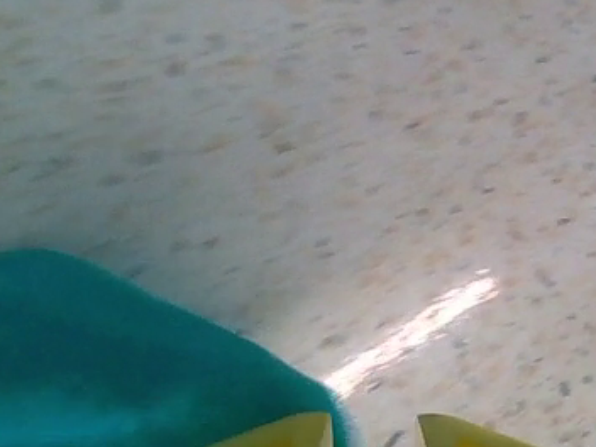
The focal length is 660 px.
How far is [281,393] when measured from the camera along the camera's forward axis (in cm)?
12.8

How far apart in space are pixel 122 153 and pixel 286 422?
6.9cm

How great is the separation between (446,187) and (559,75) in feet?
0.135

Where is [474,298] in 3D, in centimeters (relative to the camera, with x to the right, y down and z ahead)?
(4.2, 1.8, 15.4)

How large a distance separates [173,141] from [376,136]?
0.043 meters

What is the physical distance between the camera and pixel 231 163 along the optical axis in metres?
0.138

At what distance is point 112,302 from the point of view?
126mm

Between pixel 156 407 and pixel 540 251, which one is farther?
pixel 540 251

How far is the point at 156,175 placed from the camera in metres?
0.134

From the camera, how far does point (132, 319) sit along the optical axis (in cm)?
12.7

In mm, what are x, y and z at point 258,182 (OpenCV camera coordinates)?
(-8, -9, 139)

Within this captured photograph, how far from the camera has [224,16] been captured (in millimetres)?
135

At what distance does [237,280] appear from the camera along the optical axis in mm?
140

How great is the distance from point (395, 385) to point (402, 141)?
56 mm

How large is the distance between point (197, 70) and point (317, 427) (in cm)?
7.9

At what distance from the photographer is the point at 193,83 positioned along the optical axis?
0.134 metres

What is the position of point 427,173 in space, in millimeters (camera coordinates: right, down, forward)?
(30, -11, 148)

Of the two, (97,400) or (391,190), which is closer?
(97,400)

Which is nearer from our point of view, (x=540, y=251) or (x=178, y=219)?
(x=178, y=219)

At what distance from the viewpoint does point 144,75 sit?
0.132 meters

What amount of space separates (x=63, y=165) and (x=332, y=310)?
6.2 cm
